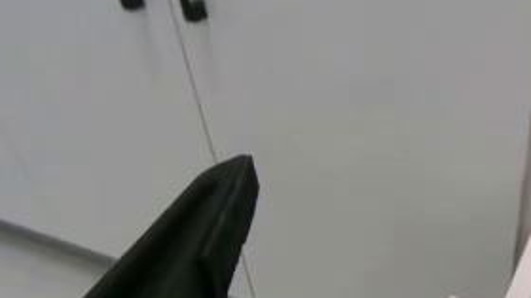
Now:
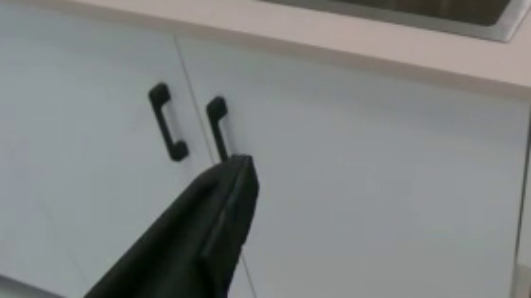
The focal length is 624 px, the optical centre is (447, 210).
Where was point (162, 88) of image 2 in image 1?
out of view
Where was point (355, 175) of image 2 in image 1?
[339, 7]
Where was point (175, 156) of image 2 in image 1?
[128, 5]
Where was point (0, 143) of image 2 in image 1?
out of view
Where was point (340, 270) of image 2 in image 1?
[324, 150]
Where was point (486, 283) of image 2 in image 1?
[498, 150]
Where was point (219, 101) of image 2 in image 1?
out of view
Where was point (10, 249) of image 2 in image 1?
out of view
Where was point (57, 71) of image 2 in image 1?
out of view
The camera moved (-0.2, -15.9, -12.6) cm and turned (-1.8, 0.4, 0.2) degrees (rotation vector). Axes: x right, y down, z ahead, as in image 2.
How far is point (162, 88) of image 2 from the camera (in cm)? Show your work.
Same point in image 1: out of view, so can't triangulate
Depth ≈ 67.3 cm
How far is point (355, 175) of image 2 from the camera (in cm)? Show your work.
Same point in image 1: (339, 7)
Lens distortion: small
Without the rotation = (339, 7) rotated by (1.8, -0.4, -0.2) degrees = (333, -15)
Parallax in y = -15 - 175 = -190 px
Pixels from centre = -15 - 210 = -225 px
Depth = (focal length * move down - pixels from centre * move ahead) / parallax = (624 * (-15.9) - (-225) * (-12.6)) / (-190) = (-9921.6 - 2835) / (-190) = -12756.6 / (-190) = 67.1 cm
